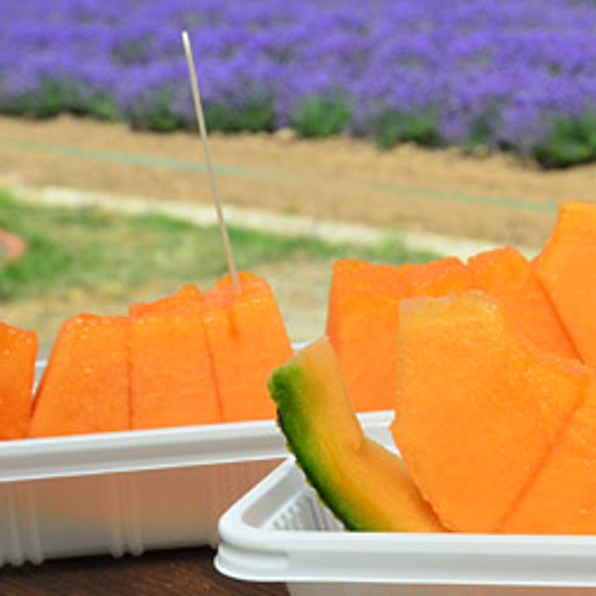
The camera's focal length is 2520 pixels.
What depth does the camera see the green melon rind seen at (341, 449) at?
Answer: ~42.8 cm
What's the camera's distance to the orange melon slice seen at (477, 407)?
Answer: ~42.4 cm
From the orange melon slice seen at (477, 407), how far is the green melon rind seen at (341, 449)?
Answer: ~2.5 cm
